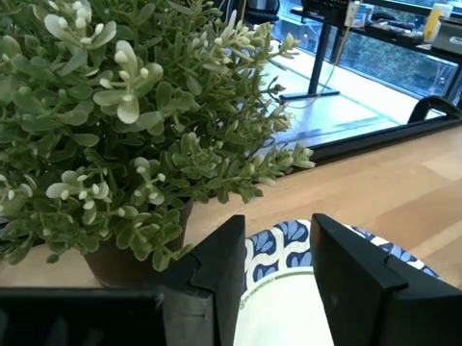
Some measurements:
**Question:** In the picture from the camera on the wrist, what's the up/down difference between the green potted plant at (65, 144) and the gripper's direction line?
**Answer:** 28 millimeters up

**Question:** By how much should the gripper move forward to bring its tips level with the green potted plant at (65, 144)?
**Answer:** 14 millimeters

**Question:** If I wanted my jaws lined up with the green potted plant at (65, 144), how far would I slide sideways?
**Answer:** 78 millimeters to the left

